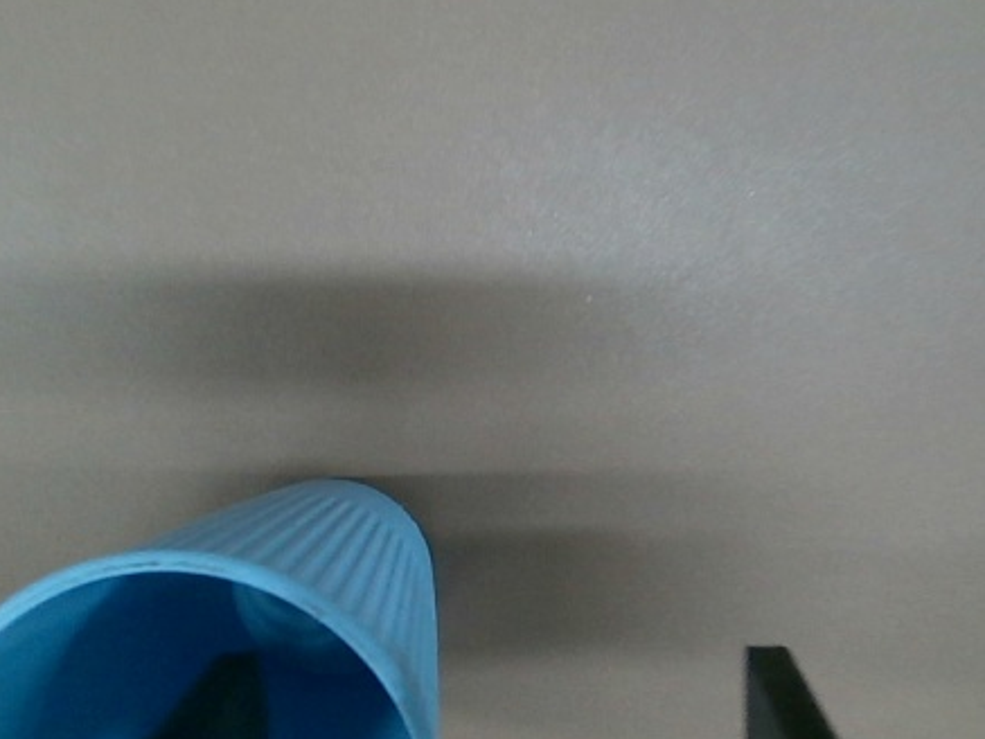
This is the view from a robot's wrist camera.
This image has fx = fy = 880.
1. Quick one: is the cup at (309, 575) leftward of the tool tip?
Yes.
